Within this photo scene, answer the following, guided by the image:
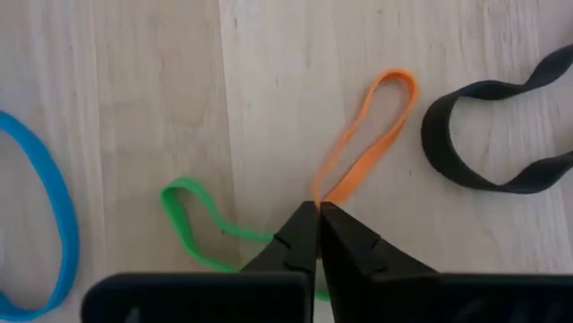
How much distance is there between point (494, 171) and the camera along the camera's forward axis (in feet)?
0.413

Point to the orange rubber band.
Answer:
(363, 135)

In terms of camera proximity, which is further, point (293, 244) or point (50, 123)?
point (50, 123)

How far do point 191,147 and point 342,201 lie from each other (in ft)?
0.208

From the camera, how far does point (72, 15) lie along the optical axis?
4.43 inches

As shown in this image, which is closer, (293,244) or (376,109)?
(293,244)

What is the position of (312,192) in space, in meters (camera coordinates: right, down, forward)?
(0.010, 0.012, 0.116)

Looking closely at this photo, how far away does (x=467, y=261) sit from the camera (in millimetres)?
121

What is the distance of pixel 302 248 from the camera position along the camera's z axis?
69 millimetres

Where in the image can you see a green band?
[201,223]

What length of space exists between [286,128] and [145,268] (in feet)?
0.247

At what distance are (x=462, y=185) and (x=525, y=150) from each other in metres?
0.036

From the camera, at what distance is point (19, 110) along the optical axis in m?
0.108

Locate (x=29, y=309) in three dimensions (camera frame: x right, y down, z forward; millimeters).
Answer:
(-92, 52, 103)

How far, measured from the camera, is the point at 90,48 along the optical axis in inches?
4.42

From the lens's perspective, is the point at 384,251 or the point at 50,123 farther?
the point at 50,123

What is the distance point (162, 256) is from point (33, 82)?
0.268ft

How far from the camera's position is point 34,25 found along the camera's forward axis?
11.1 centimetres

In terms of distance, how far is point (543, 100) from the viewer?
0.131 meters
